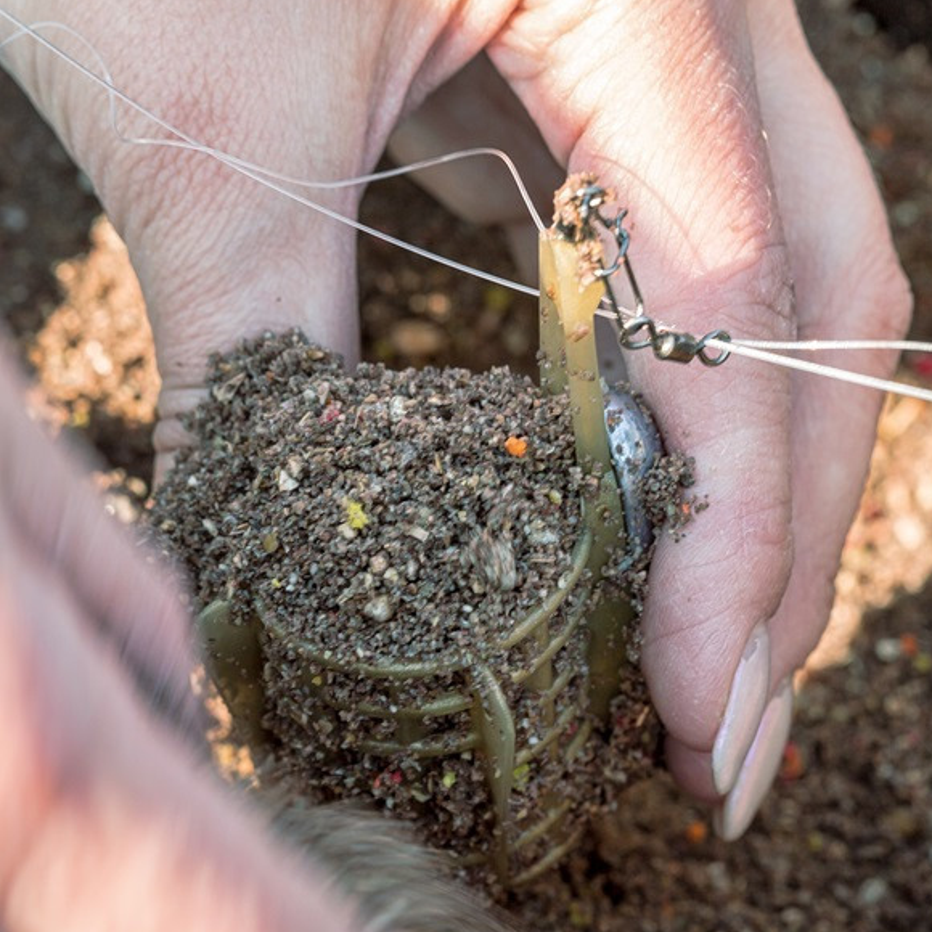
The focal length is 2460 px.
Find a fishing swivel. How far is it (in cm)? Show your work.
Position in the image: (635, 307)
Opposite edges: (576, 195), (686, 363)
Size in the image = sqrt((686 - 576)**2 + (363 - 195)**2) = 201 px
Real size ~ 1.6 cm
Depth = focal length * real size / size in the image = 2460 * 1.6 / 201 = 19.6 cm
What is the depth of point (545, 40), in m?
0.210
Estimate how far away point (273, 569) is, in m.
0.186
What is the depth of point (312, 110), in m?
0.206
